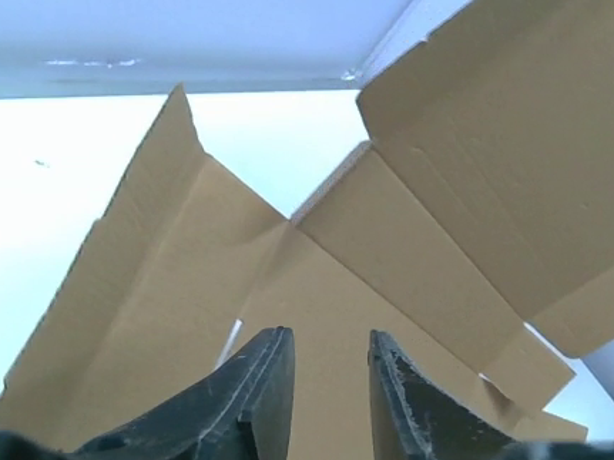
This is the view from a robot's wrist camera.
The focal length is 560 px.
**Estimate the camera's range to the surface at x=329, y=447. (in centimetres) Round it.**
35 cm

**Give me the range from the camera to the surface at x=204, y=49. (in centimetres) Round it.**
69 cm

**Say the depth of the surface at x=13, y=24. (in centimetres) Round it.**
51 cm

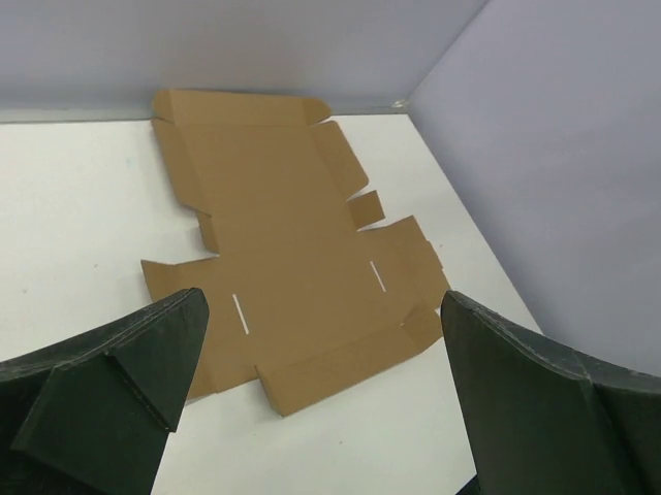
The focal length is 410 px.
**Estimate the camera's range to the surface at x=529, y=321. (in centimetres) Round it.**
84 cm

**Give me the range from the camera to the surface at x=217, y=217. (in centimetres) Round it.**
61 cm

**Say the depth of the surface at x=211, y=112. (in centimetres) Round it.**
69 cm

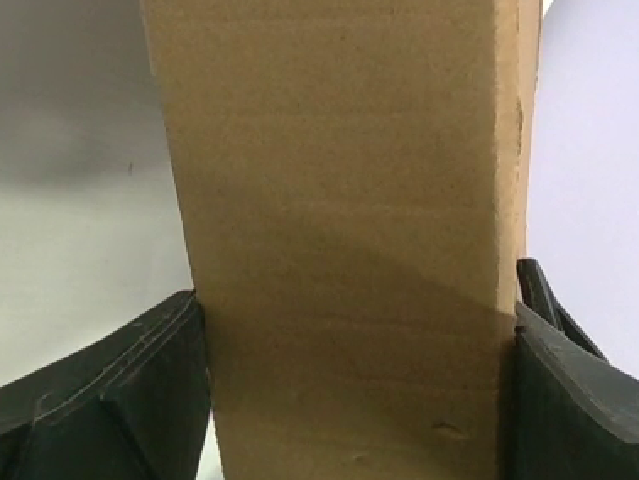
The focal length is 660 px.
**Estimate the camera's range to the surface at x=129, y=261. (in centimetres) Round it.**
28 cm

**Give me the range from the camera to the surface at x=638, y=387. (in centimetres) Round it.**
9 cm

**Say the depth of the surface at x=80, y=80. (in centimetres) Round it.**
20 cm

